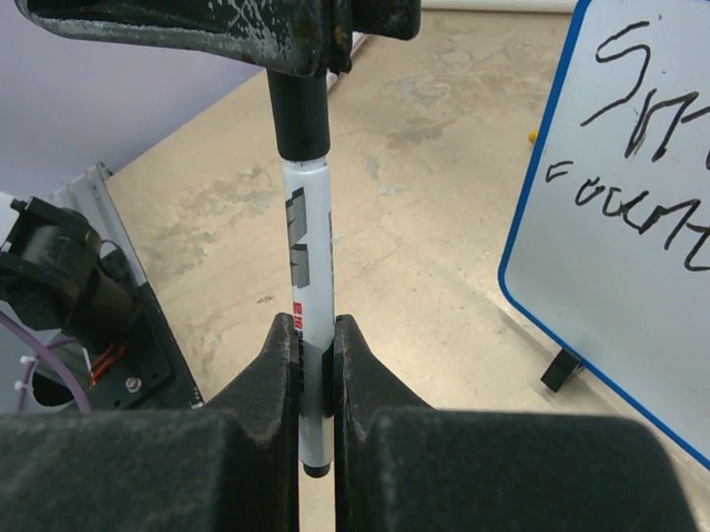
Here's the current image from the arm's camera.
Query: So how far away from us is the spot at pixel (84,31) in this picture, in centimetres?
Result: approx. 9.5 centimetres
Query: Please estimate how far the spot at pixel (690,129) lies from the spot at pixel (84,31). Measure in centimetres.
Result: approx. 22.8 centimetres
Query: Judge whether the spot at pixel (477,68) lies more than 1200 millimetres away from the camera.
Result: no
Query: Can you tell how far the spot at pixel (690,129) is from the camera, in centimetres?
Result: approx. 21.1 centimetres
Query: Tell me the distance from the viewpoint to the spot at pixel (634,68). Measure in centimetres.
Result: approx. 22.0 centimetres
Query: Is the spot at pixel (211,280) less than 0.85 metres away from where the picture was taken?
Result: yes
